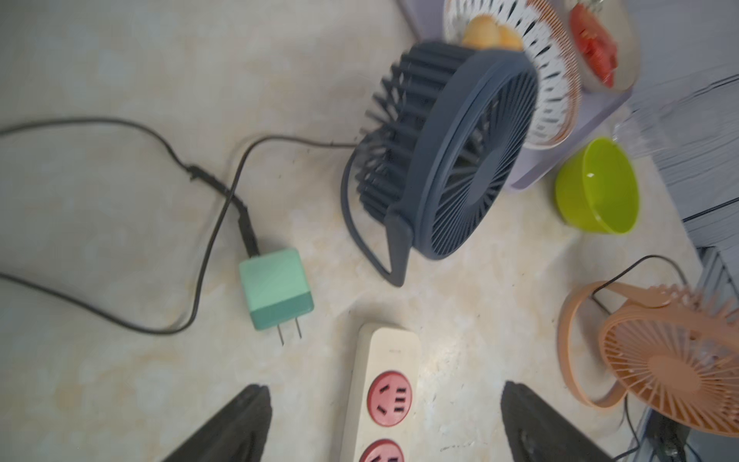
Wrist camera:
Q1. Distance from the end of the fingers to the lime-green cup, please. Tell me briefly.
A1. About 396 mm from the lime-green cup.

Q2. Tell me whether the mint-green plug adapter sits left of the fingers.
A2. Yes

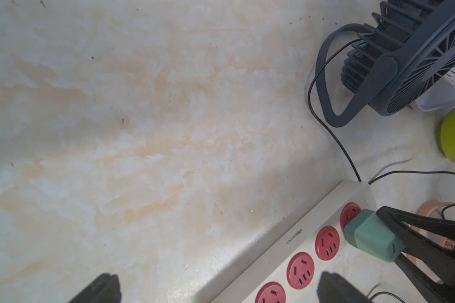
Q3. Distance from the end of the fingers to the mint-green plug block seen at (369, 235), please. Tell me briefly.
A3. About 207 mm from the mint-green plug block seen at (369, 235).

